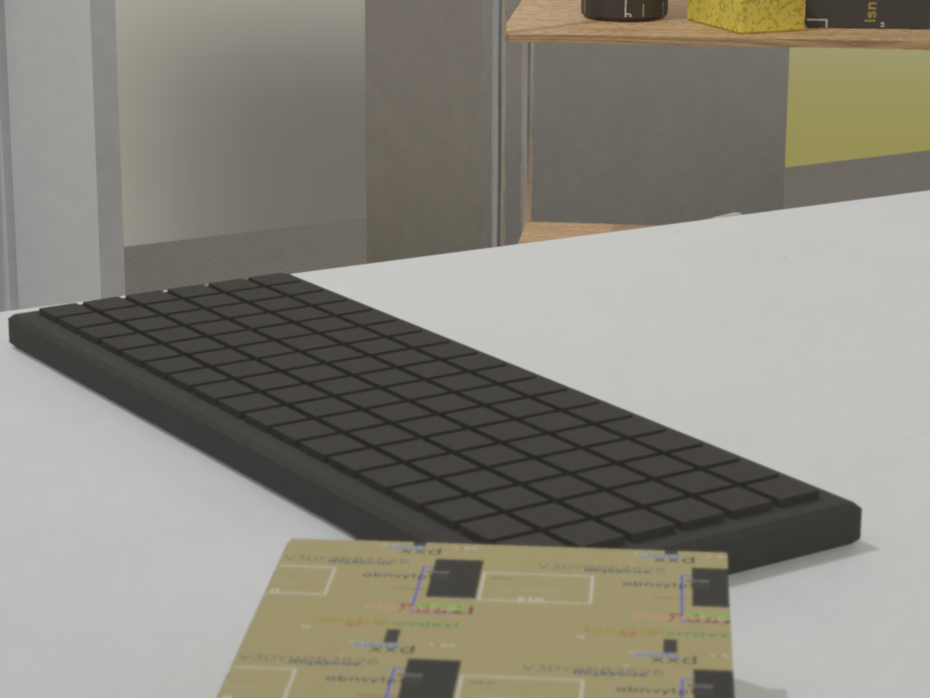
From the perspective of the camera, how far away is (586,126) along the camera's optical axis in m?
3.385

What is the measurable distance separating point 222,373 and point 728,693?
358 millimetres

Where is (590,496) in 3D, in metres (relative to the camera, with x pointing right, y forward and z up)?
(0.039, 0.734, -0.045)

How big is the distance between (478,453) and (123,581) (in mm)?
129

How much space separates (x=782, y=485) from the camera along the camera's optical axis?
2.442 ft

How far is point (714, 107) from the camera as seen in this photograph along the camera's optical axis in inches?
137.52

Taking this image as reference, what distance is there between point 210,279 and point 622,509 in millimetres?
4122

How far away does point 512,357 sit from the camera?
94.8 centimetres

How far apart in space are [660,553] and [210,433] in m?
0.230

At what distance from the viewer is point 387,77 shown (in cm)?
351.5

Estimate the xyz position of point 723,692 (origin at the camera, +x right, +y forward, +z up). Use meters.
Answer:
(0.060, 0.550, -0.079)

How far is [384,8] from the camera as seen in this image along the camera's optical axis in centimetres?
349.5

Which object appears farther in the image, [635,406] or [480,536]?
[635,406]

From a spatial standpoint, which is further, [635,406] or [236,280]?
[236,280]

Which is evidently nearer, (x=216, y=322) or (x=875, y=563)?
(x=875, y=563)

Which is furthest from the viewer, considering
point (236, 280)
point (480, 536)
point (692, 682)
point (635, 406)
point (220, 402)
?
point (236, 280)

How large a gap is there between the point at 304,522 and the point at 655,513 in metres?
0.115

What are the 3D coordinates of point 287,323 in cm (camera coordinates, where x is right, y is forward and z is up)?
(-7.0, 93.3, 1.0)

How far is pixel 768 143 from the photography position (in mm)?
3559

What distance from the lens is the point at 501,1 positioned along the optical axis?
6.272ft

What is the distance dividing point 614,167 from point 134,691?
9.295ft

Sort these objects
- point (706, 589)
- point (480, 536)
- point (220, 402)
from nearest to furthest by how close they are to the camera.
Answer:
point (706, 589) → point (480, 536) → point (220, 402)

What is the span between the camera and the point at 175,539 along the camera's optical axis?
29.32 inches
